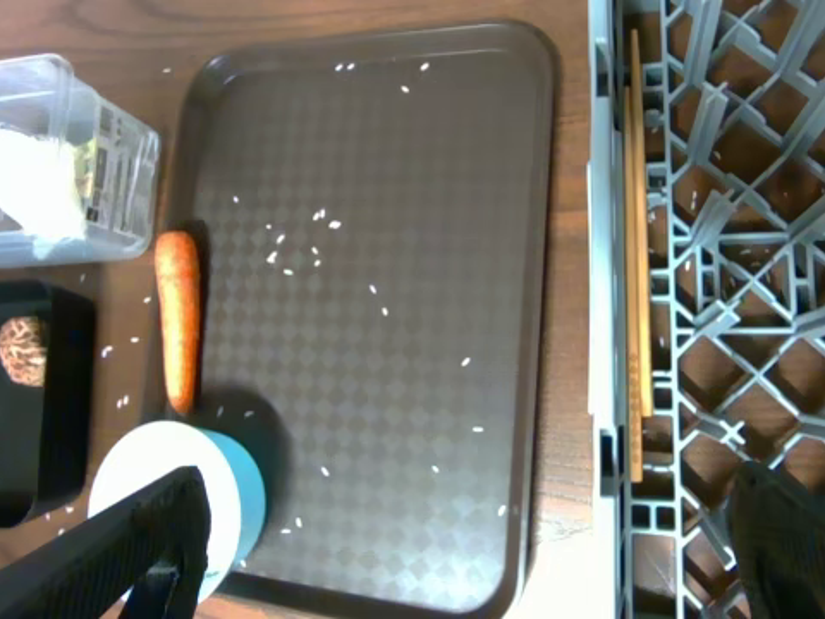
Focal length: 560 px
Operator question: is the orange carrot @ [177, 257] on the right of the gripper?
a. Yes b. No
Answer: b.
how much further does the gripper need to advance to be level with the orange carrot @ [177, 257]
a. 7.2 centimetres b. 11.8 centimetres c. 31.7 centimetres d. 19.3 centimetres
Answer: c.
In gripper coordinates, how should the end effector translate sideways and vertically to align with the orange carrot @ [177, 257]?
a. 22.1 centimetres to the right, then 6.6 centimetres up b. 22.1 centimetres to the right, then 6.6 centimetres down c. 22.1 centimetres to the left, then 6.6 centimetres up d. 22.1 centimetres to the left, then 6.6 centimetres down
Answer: d.
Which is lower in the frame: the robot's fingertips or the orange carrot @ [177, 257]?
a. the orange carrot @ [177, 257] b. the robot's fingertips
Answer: b.
